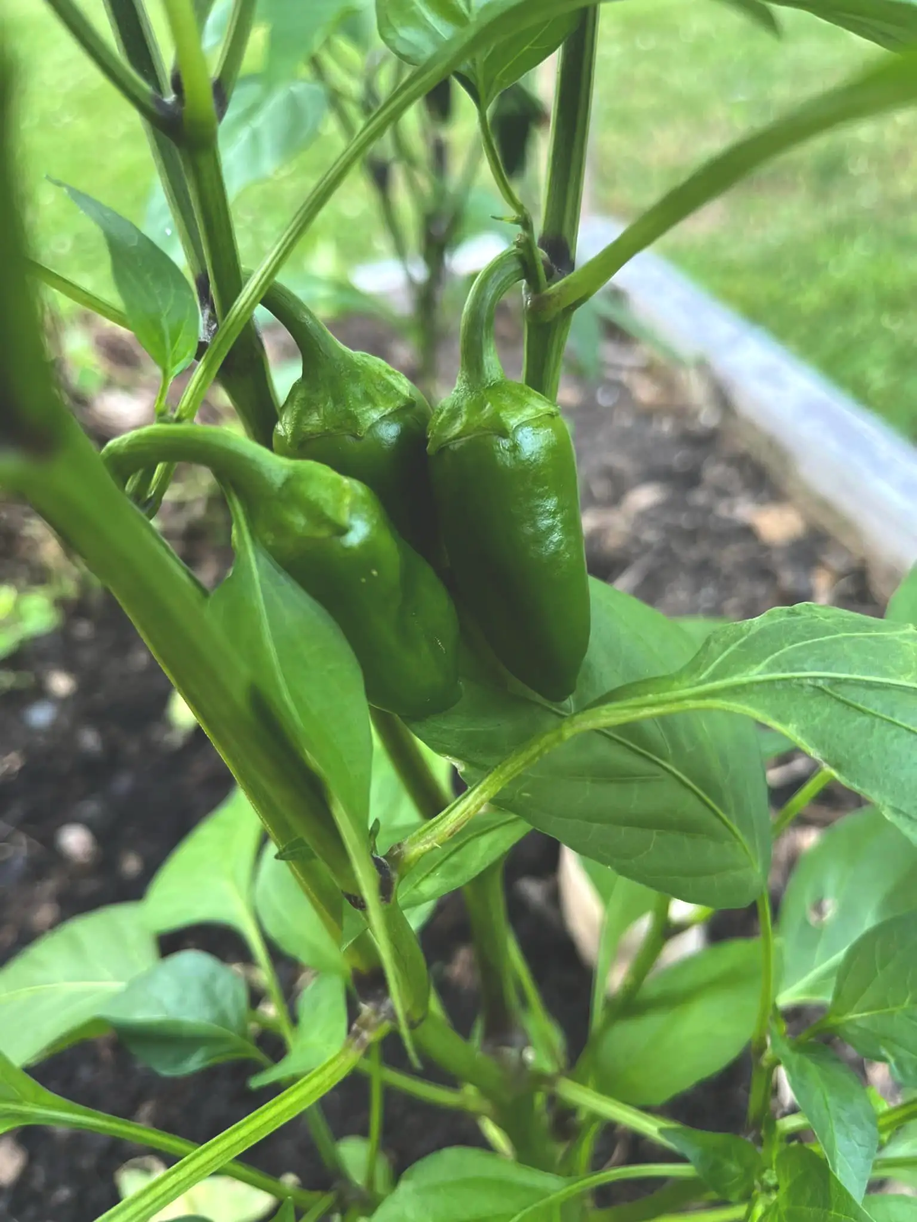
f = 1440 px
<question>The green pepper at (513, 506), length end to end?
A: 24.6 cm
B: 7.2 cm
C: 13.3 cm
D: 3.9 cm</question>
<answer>B</answer>
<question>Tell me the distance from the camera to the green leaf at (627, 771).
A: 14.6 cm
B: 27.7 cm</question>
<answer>B</answer>
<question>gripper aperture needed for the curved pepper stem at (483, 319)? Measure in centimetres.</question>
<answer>0.5 cm.</answer>
